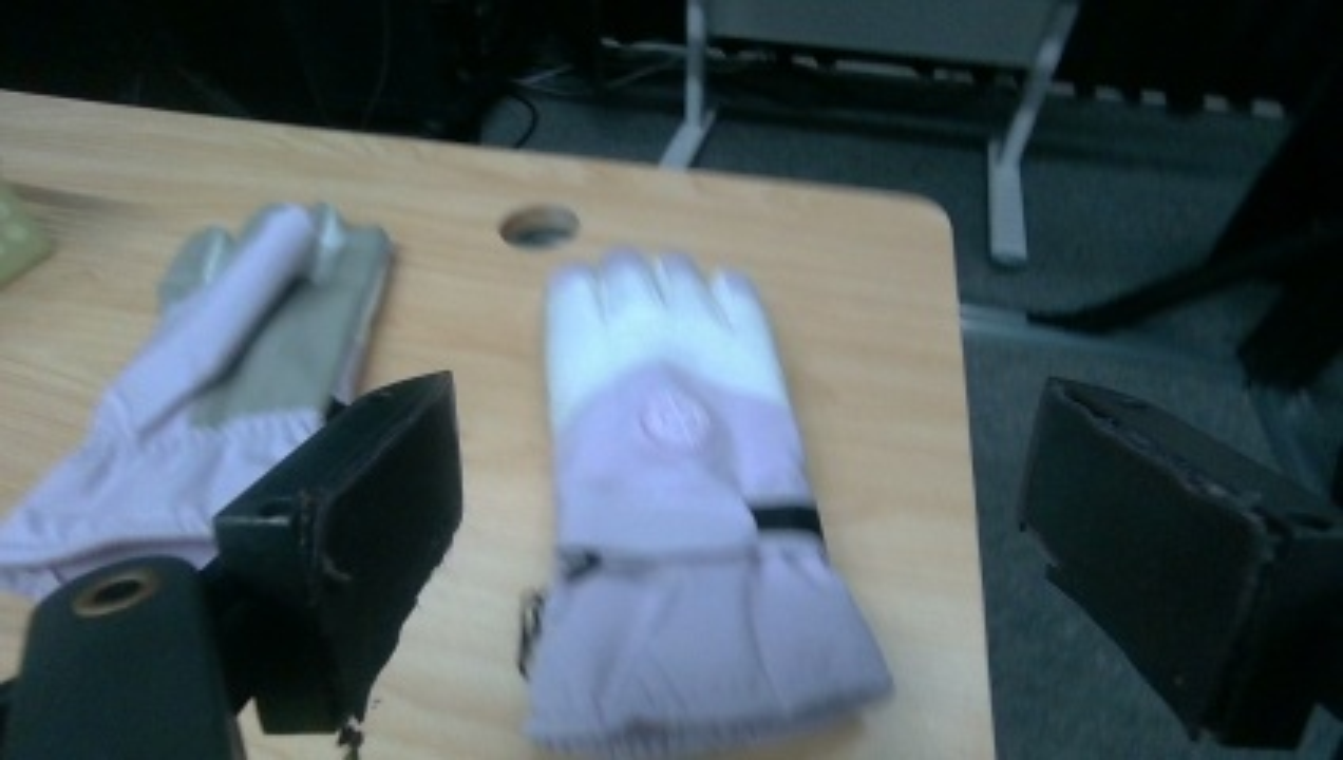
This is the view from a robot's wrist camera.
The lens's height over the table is 24.6 cm.
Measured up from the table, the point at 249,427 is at 2.8 cm.
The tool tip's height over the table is 16.0 cm.
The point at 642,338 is 3.9 cm above the table.
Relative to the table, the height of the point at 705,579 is 3.7 cm.
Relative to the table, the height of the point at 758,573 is 3.2 cm.
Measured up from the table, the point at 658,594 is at 3.3 cm.
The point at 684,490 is 3.7 cm above the table.
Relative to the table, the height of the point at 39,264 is 0.0 cm.
